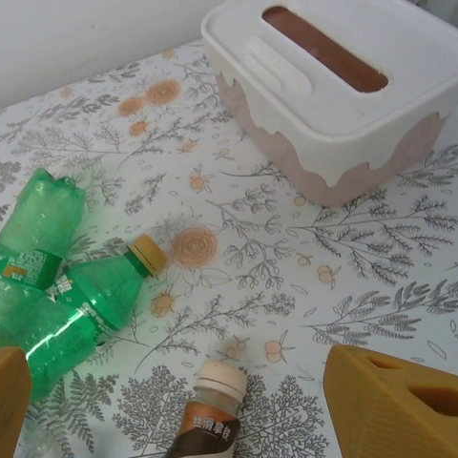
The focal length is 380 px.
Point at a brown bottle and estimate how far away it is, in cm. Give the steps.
Location: (210, 425)
Edge pixels: (185, 406), (238, 429)
Apparent size = √((238 − 185)² + (429 − 406)²) = 58 px
Physical size ≈ 3.5 cm
Depth = focal length × physical size ÷ apparent size = 380 × 3.5 ÷ 58 = 22.9 cm
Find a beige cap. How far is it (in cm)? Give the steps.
Location: (218, 376)
Edge pixels: (199, 371), (245, 387)
Apparent size = √((245 − 199)² + (387 − 371)²) = 49 px
Physical size ≈ 3.1 cm
Depth = focal length × physical size ÷ apparent size = 380 × 3.1 ÷ 49 = 24.0 cm
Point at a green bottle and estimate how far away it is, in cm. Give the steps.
Location: (62, 331)
Edge pixels: (56, 284), (106, 340)
Apparent size = √((106 − 56)² + (340 − 284)²) = 75 px
Physical size ≈ 5.4 cm
Depth = focal length × physical size ÷ apparent size = 380 × 5.4 ÷ 75 = 27.4 cm
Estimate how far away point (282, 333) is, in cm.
27.0
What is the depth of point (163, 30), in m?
0.496
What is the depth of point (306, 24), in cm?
29.6
